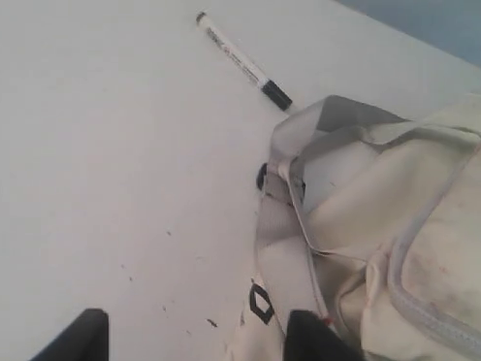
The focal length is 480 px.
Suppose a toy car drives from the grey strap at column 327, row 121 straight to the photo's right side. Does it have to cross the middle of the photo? No.
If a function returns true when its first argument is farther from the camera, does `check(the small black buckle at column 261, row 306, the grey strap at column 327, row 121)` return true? No.
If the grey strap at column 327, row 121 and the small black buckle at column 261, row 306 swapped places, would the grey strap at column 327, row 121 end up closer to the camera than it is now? Yes.
